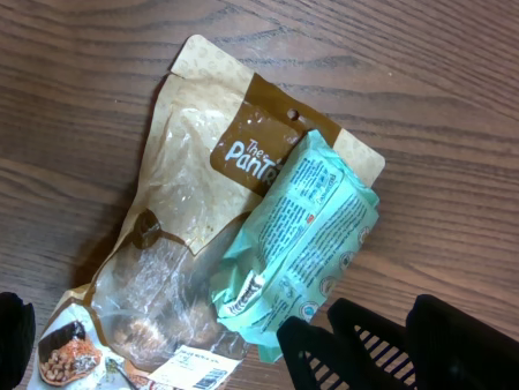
### distance camera the teal-green plastic packet
Roughly is fine.
Maybe 0.21 meters.

### I need the length of the teal-green plastic packet. Roughly is fine.
It measures roughly 0.12 meters.

